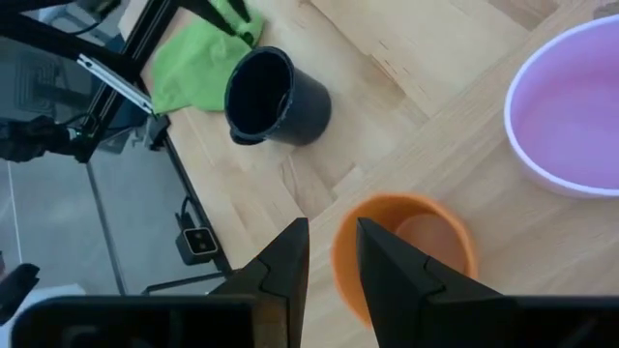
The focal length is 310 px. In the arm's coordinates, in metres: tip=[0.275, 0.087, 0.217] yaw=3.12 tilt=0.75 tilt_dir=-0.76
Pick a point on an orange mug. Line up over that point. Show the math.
Orange mug: at (443, 240)
Going straight down, the gripper lands at: (444, 221)
Gap right in the image ≈ -0.001 m
Gap up in the image ≈ -0.015 m
Image right, in the arm's axes = (cos(yaw), sin(yaw)) = (cos(3.12), sin(3.12)) = (-1.000, 0.022)
Image up, in the arm's axes = (-sin(yaw), cos(yaw)) = (-0.022, -1.000)
Move = gap right * image right + gap up * image up = -0.001 * (-1.000, 0.022) + (-0.015) * (-0.022, -1.000) = (0.001, 0.015) m
Target = tip + move = (0.275, 0.087) + (0.001, 0.015) = (0.276, 0.102) m
Length of the move = sqrt(0.001^2 + 0.015^2) = 0.015 m
Lined up to begin with (within 0.02 m)? 0.015 < 0.02, so yes
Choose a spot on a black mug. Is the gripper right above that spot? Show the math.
Black mug: at (261, 86)
Going straight down, the gripper lands at: (444, 221)
Gap right in the image ≈ -0.195 m
Gap up in the image ≈ 0.155 m
Image right, in the arm's axes = (cos(yaw), sin(yaw)) = (cos(3.12), sin(3.12)) = (-1.000, 0.022)
Image up, in the arm's axes = (-sin(yaw), cos(yaw)) = (-0.022, -1.000)
Move = gap right * image right + gap up * image up = -0.195 * (-1.000, 0.022) + 0.155 * (-0.022, -1.000) = (0.192, -0.159) m
Target = tip + move = (0.275, 0.087) + (0.192, -0.159) = (0.467, -0.072) m
Length of the move = sqrt(0.192^2 + (-0.159)^2) = 0.249 m
Lined up (within 0.02 m)? 0.249 >= 0.02, so no
